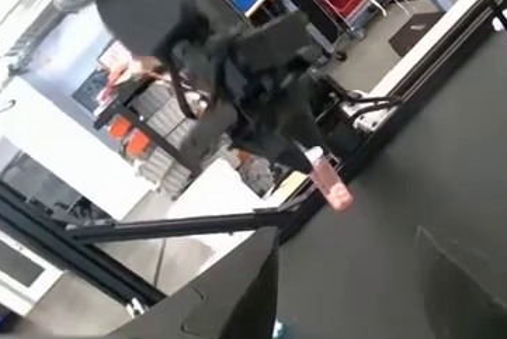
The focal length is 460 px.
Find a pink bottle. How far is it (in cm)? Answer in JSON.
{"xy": [330, 184], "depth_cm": 42.0}
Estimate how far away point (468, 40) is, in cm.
61.5
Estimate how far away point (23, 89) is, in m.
4.60
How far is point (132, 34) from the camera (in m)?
0.35
